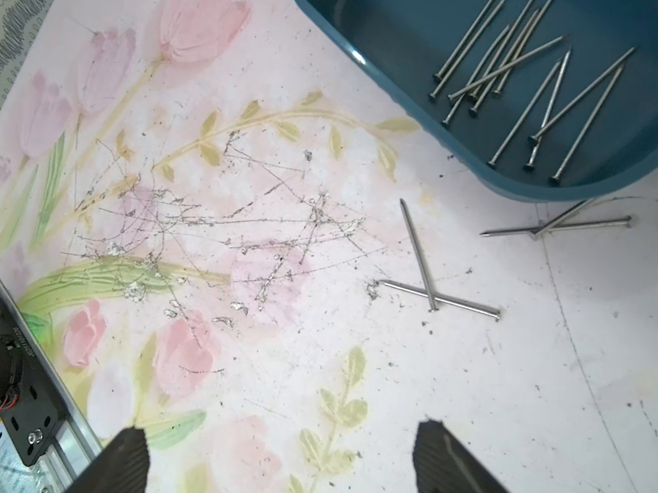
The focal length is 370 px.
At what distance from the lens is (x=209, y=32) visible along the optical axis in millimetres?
343

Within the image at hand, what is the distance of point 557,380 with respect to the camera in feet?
0.782

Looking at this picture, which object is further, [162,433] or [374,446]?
[162,433]

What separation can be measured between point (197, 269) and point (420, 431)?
261 mm

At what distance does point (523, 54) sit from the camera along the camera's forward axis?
258 mm

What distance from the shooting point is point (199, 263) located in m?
0.320

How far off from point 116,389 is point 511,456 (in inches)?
12.60

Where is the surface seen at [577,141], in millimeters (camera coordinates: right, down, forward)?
(143, -58, 241)

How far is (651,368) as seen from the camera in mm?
227

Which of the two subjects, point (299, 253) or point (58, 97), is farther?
point (58, 97)

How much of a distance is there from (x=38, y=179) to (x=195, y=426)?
0.336 m

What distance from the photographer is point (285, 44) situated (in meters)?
0.316

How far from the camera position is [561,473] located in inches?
9.20

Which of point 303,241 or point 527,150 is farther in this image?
point 303,241

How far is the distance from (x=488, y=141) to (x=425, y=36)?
8.7 cm

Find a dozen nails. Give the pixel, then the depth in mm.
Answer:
(525, 112), 251 mm

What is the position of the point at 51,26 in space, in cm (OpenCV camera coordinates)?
(-35.6, -26.4, 42.4)

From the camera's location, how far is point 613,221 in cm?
23.6
